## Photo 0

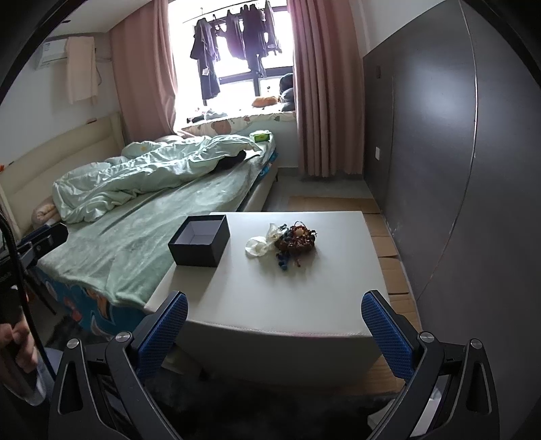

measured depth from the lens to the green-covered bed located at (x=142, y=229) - 560 millimetres
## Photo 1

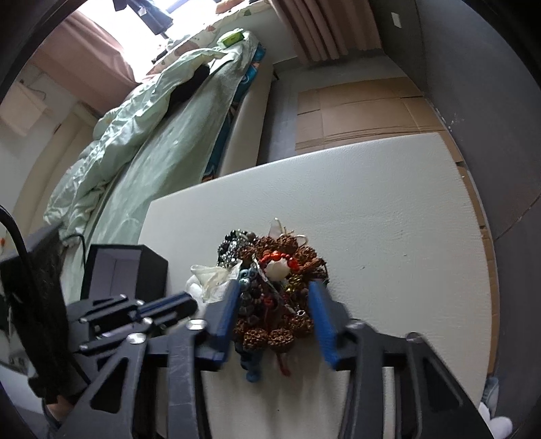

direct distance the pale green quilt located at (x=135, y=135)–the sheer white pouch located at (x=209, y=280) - 637 millimetres
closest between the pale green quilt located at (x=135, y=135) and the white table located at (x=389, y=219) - the white table
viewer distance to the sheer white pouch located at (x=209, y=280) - 149 millimetres
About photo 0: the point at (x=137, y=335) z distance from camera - 65 millimetres
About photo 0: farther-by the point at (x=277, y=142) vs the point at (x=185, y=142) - 484 millimetres
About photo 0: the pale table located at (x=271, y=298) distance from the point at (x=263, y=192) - 1040 millimetres
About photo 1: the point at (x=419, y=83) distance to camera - 628 millimetres
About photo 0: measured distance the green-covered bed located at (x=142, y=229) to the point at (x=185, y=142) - 1018 millimetres
